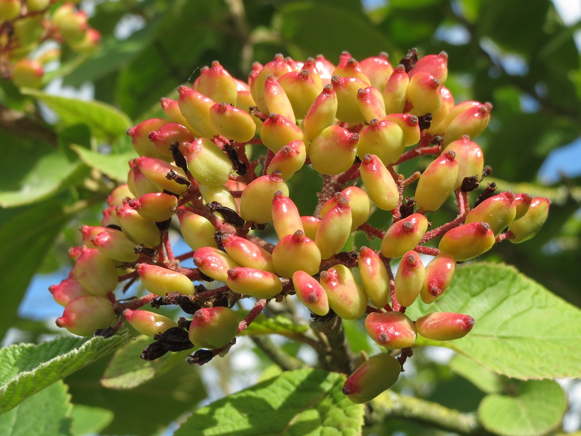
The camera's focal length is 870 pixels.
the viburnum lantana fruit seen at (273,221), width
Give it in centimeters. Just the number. 6.8
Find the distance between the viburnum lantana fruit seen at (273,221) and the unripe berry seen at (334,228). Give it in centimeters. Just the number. 0.9
